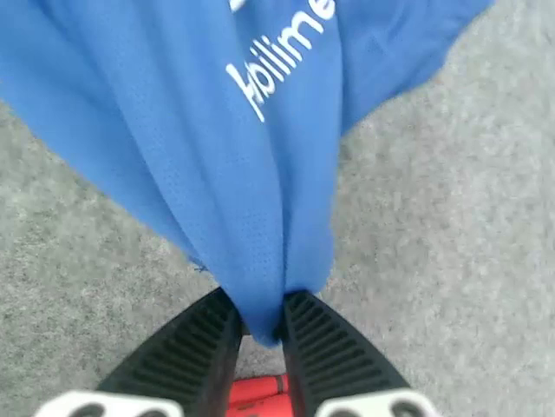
is the camera less than 6 centimeters away from the surface at (308, 303)
Reply YES or NO.
=> NO
is the camera less than 60 centimeters away from the surface at (537, 368)
Reply YES or NO.
=> YES
is the camera less than 70 centimeters away from the surface at (441, 207)
Reply YES or NO.
=> YES
is the camera less than 10 centimeters away from the surface at (347, 314)
Reply YES or NO.
=> NO
is the camera less than 50 centimeters away from the surface at (105, 307)
Reply YES or NO.
=> YES
